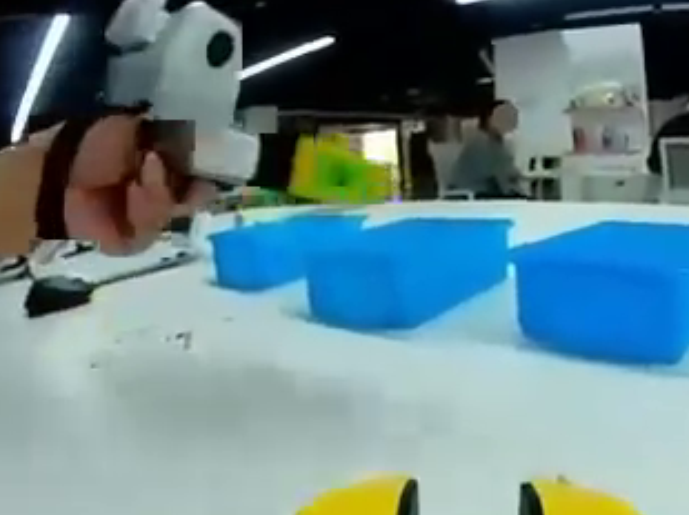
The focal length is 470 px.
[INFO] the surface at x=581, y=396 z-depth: 192mm
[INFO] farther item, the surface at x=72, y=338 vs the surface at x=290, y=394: The surface at x=72, y=338
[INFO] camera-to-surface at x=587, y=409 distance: 181mm
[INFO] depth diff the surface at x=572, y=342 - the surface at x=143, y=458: 55mm
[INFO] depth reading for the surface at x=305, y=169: 207mm
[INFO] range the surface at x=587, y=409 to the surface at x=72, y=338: 414mm
